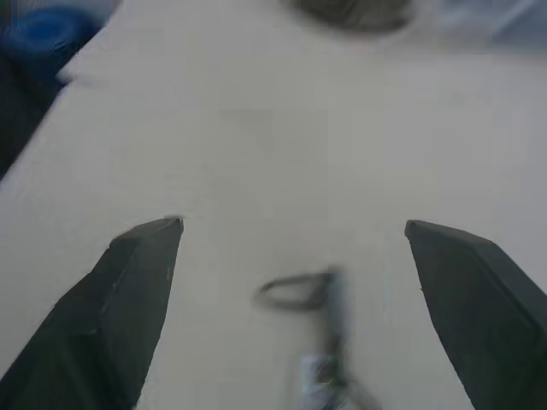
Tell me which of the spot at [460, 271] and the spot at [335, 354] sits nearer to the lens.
The spot at [460, 271]
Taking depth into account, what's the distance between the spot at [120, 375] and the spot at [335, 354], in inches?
4.9 inches
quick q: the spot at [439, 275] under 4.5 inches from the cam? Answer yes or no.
Yes
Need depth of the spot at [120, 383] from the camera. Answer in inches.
2.5 inches
